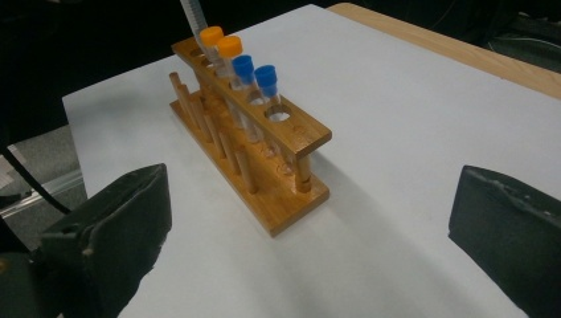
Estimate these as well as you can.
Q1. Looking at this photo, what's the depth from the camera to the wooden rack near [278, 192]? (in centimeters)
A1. ~26.7 centimeters

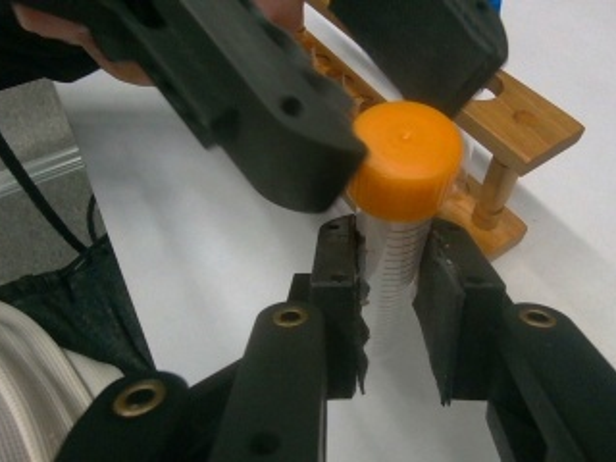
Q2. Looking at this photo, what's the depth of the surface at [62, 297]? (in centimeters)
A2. ~29.4 centimeters

